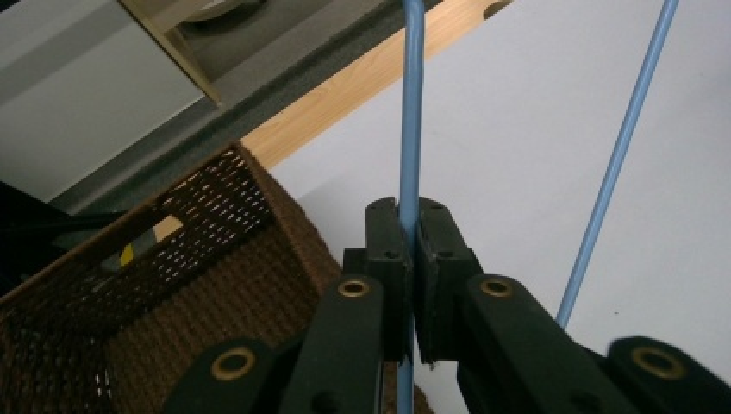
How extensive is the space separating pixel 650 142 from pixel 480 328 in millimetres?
381

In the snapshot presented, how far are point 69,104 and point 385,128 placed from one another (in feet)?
3.961

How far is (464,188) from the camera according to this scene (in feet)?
1.229

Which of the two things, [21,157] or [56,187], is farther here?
[56,187]

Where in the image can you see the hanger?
(618, 163)

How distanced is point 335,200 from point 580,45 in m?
0.321

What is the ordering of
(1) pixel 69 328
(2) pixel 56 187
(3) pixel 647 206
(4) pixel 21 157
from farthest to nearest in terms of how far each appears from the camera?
(2) pixel 56 187 > (4) pixel 21 157 > (1) pixel 69 328 > (3) pixel 647 206

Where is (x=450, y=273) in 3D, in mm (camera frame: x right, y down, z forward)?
(18, 14, 78)

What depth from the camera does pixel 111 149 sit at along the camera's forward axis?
1323 mm

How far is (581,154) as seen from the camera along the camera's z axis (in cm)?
35.8

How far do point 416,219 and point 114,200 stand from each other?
1.576m

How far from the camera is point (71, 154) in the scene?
4.127 ft

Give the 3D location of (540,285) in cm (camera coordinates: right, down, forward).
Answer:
(14.9, 6.7, 31.8)

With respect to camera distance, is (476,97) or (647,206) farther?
(476,97)

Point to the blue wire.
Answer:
[411, 130]

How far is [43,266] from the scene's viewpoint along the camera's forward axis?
1149mm

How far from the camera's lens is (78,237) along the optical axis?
132.8 centimetres

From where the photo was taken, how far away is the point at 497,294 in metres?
0.069

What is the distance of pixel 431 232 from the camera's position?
0.292 ft
